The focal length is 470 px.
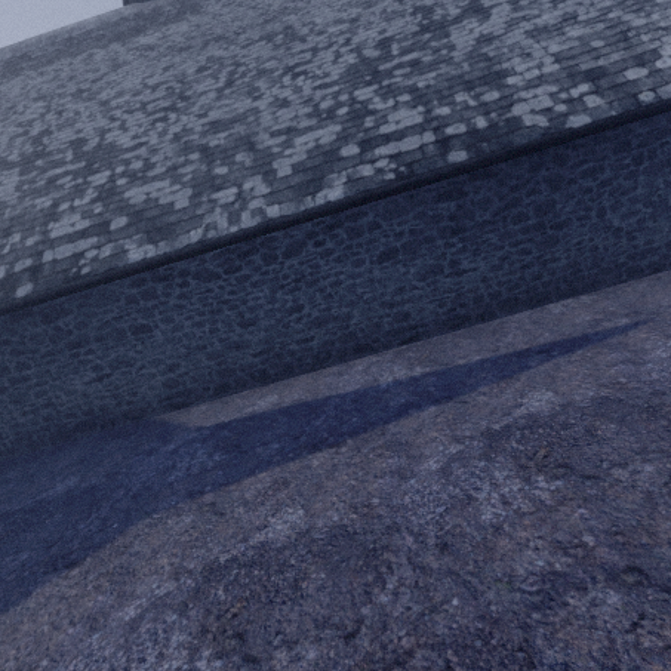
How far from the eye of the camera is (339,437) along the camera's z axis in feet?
22.0

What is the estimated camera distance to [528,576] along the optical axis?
3801 millimetres

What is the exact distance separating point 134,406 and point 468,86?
872cm

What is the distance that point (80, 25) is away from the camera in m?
13.1

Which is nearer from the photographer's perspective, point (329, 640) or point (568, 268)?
point (329, 640)

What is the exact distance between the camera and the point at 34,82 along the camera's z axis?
1261 centimetres

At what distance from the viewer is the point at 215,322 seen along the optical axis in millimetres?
8980

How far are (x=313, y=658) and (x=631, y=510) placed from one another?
2.86 metres

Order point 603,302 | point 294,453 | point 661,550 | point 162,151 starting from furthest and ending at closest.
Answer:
point 162,151 → point 603,302 → point 294,453 → point 661,550

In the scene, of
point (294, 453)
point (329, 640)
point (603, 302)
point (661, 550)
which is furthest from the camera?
point (603, 302)

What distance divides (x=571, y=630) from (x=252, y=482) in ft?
13.6

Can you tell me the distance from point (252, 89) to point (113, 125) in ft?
10.7

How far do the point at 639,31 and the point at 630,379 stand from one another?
6519mm

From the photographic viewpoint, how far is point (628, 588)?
3405 mm

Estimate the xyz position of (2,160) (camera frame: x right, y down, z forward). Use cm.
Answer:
(-735, -396, 1115)

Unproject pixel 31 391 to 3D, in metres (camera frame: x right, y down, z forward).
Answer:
(-5.66, 1.00, 9.81)

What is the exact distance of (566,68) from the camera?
7.59 m

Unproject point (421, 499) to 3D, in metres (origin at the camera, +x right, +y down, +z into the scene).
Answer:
(0.92, 1.68, 5.02)

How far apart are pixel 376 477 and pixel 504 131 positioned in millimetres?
5853

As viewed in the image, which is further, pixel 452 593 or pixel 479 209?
pixel 479 209

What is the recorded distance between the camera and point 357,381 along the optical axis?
811 centimetres

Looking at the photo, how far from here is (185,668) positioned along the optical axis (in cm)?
431

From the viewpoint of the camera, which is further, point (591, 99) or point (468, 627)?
point (591, 99)
